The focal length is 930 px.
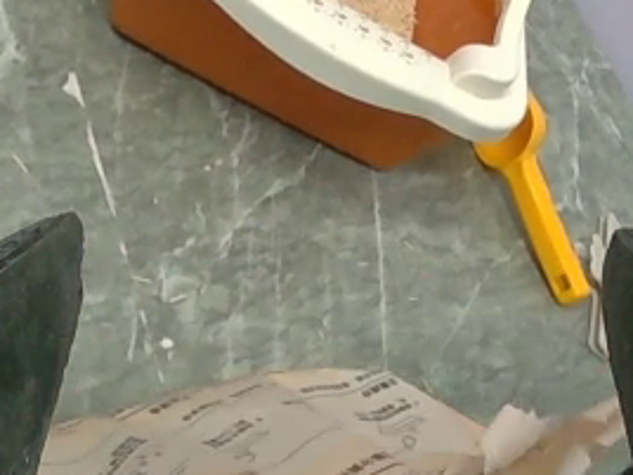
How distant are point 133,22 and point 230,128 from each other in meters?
0.089

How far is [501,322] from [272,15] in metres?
0.275

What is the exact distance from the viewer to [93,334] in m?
0.470

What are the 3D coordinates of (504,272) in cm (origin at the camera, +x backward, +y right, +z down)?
(-66.6, 13.6, 2.5)

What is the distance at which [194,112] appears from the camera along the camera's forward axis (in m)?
0.580

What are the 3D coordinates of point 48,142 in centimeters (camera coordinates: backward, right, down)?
(-51.0, -14.5, -5.2)

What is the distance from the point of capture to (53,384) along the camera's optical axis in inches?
5.64

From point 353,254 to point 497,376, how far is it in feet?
0.407

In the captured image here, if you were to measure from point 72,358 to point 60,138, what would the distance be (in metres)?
0.129

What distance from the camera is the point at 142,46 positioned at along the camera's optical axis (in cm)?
58.3

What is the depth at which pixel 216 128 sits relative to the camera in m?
0.583

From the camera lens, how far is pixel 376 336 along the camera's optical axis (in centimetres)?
56.9

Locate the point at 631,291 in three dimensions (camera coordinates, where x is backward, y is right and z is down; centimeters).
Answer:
(-12.8, 4.4, 0.8)

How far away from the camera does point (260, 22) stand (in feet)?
1.622

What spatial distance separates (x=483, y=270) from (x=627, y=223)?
209 mm

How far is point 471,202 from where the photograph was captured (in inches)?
27.09

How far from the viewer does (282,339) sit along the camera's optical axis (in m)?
0.531
